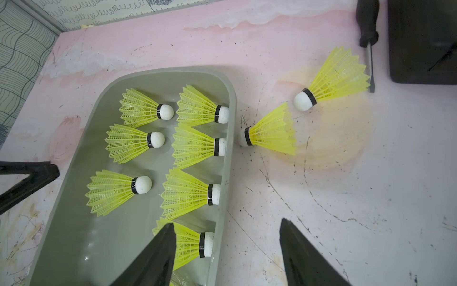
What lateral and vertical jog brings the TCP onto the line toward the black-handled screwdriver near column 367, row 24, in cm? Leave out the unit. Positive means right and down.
(+20.2, -12.3)

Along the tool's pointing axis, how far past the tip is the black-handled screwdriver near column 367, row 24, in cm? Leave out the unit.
21.4

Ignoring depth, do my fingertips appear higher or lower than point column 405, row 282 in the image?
higher

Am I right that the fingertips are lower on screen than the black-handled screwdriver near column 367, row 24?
yes

